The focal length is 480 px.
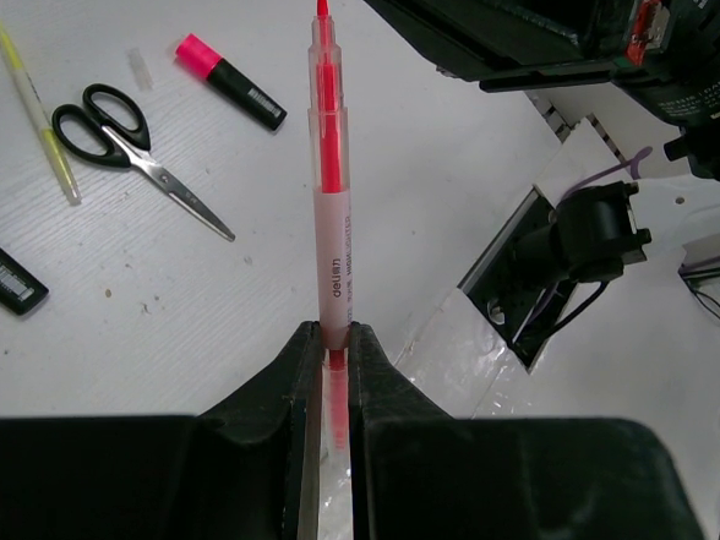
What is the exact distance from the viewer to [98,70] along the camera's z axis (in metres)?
0.382

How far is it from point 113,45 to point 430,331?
37.5 cm

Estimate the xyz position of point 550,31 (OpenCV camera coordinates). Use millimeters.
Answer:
(48, -60, 121)

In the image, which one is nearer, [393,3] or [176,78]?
[393,3]

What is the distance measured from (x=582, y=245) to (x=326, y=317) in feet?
1.242

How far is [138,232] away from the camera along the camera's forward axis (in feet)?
1.197

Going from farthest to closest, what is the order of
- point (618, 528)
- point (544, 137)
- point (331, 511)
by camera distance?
point (544, 137) > point (331, 511) > point (618, 528)

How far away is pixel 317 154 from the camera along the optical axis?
0.368 ft

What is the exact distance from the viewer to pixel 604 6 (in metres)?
0.124

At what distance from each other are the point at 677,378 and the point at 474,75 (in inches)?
26.87

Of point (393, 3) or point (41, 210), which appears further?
point (41, 210)

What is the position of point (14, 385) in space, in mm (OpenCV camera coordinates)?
(-222, 74, 302)

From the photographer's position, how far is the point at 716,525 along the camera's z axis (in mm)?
617

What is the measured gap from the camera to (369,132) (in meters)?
0.504

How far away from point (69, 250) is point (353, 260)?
23.1cm

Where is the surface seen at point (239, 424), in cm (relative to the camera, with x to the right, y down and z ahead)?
(-1.8, 2.3, 7.2)

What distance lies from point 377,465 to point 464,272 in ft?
1.637

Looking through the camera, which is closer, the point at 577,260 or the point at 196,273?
the point at 196,273

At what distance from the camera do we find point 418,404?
0.272 ft

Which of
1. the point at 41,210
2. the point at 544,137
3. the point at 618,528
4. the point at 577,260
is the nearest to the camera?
the point at 618,528

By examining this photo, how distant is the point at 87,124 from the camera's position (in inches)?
14.29

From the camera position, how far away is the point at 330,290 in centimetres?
13.2

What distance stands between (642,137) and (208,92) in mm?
606
